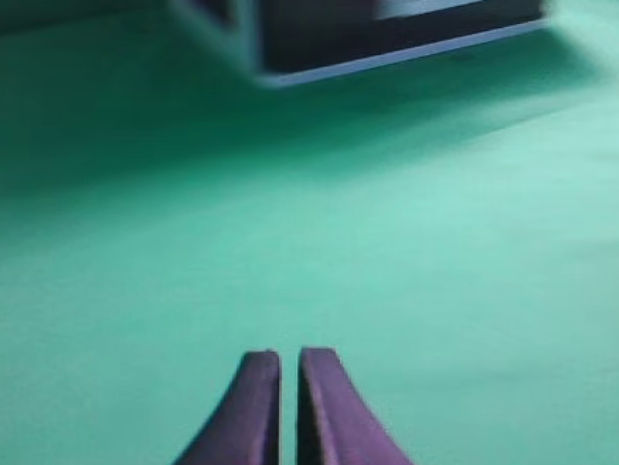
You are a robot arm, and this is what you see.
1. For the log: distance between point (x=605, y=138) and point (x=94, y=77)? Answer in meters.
The 3D distance between point (x=605, y=138) and point (x=94, y=77) comes to 0.424 m.
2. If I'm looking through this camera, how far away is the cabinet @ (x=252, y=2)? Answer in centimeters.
Relative to the camera, the cabinet @ (x=252, y=2) sits at a depth of 55.8 cm.
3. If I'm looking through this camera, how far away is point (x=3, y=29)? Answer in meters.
Seen from the camera, point (x=3, y=29) lies at a depth of 0.686 m.
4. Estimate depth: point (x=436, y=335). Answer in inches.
The z-distance from the camera to point (x=436, y=335) is 14.0 in.
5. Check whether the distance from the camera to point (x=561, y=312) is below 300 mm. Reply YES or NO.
NO.
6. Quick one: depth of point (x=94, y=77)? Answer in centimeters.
Point (x=94, y=77) appears at a camera distance of 61.0 cm.
